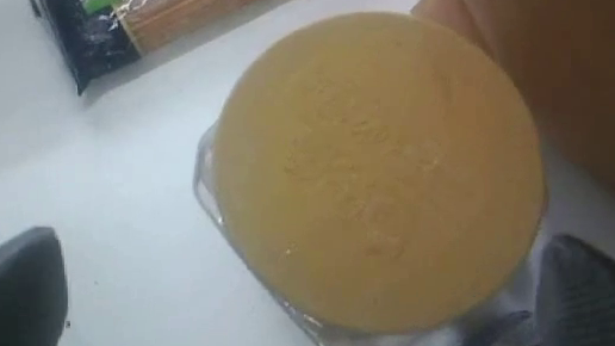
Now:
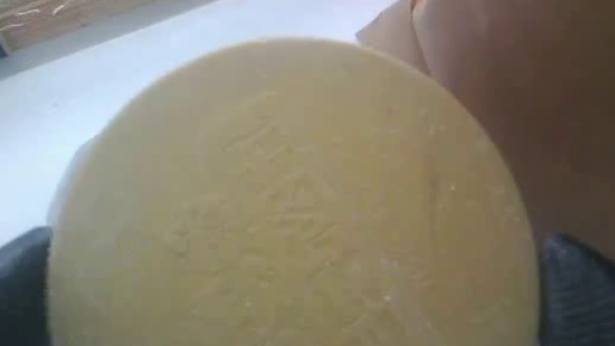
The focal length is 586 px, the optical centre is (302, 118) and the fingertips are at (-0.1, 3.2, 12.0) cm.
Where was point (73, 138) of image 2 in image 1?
[196, 115]
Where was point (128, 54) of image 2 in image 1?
[230, 47]
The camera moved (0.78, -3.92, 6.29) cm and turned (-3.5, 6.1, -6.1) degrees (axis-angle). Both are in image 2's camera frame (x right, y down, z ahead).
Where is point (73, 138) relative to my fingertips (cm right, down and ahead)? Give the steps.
Match in image 1: (196, 115)
Lens distortion: small
With the camera's turn undone = (196, 115) rotated by (3.5, -6.1, 6.1) degrees = (133, 64)
Disparity in y = 64 − 138 = -74 px
Pixels from centre = 64 − 118 = -54 px
Depth = (focal length × move down − pixels from centre × move ahead) ÷ disparity = (586 × (-3.92) − (-54) × 6.29) ÷ (-74) = (-2297.12 − (-339.66)) ÷ (-74) = -1957.46 ÷ (-74) = 26.5 cm
Right of the camera = (x − centre x) × depth ÷ focal length = (73 − 302) × 26.5 ÷ 586 = -10.4 cm
Down from the camera = (y − centre y) × depth ÷ focal length = (138 − 118) × 26.5 ÷ 586 = 0.9 cm
From the fingertips = (right, down, depth) − fingertips = (-10.4, 0.9, 26.5) − (-0.1, 3.2, 12.0) = (-10.3, -2.3, 14.5) cm
Would closing now pinch that exact spot? no
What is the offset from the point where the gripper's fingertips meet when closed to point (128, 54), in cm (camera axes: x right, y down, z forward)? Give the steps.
Match in image 1: (230, 47)
Lens distortion: small
With the camera's turn undone = (230, 47) rotated by (3.5, -6.1, 6.1) degrees = (175, -2)
Disparity in y = -2 − 54 = -56 px
Pixels from centre = -2 − 118 = -120 px
Depth = (focal length × move down − pixels from centre × move ahead) ÷ disparity = (586 × (-3.92) − (-120) × 6.29) ÷ (-56) = (-2297.12 − (-754.8)) ÷ (-56) = -1542.32 ÷ (-56) = 27.5 cm
Right of the camera = (x − centre x) × depth ÷ focal length = (128 − 302) × 27.5 ÷ 586 = -8.2 cm
Down from the camera = (y − centre y) × depth ÷ focal length = (54 − 118) × 27.5 ÷ 586 = -3.0 cm
From the fingertips = (right, down, depth) − fingertips = (-8.2, -3.0, 27.5) − (-0.1, 3.2, 12.0) = (-8.1, -6.2, 15.5) cm
Would closing now pinch that exact spot? no
